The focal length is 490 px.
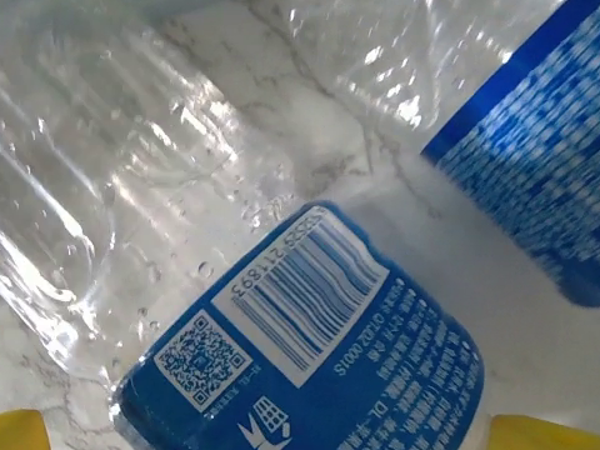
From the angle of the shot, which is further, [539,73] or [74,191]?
[74,191]

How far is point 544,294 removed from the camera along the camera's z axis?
0.405ft

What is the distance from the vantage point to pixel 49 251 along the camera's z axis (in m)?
0.157

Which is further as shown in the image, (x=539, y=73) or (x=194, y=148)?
(x=194, y=148)

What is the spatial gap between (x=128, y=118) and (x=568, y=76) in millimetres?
122

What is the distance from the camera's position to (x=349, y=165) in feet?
0.445

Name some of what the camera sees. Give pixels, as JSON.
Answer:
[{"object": "clear bottle", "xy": [301, 370]}]

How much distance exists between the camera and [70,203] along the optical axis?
15.5 centimetres

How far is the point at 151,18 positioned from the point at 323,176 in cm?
7.3

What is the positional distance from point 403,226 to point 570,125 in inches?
2.44

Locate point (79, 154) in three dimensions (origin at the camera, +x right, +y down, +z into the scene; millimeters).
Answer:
(-71, -23, 155)

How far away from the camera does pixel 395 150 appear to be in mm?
133

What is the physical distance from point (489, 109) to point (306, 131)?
67mm

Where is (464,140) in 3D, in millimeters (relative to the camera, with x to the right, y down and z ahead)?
(27, -14, 83)

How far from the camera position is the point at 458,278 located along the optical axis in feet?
0.421

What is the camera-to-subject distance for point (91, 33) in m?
0.155

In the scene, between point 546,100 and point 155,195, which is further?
point 155,195

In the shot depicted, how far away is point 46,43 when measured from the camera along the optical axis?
15.7 cm
